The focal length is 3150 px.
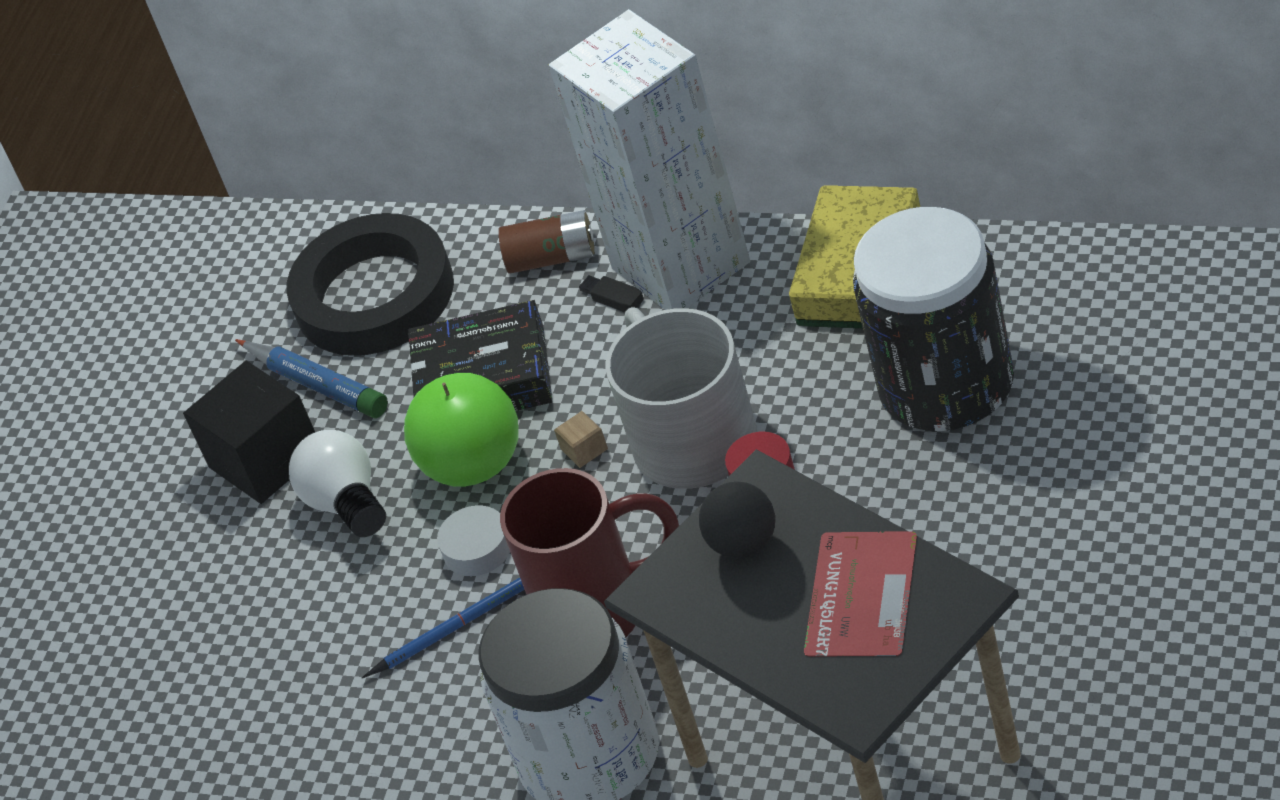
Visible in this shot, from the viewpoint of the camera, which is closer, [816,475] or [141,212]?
[816,475]

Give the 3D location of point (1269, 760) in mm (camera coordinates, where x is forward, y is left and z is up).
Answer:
(1784, -357, -204)

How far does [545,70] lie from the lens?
252.9cm

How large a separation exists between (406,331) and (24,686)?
355 mm

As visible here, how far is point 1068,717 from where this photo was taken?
6.013 feet

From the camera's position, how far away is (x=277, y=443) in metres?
2.071

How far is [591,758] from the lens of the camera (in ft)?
5.970

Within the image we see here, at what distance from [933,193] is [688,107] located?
54.1 cm

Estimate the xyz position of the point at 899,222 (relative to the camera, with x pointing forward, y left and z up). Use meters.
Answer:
(1.958, -0.162, 0.110)

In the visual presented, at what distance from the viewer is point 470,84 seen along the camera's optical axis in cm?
256.3

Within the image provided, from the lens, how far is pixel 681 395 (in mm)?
2066

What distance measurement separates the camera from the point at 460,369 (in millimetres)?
2092

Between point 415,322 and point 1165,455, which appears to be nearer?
point 1165,455

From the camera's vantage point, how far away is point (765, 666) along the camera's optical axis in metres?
1.708

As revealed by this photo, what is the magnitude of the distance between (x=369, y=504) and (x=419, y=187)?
0.706 meters

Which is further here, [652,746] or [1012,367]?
[1012,367]

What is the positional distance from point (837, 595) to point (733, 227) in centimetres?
44.5
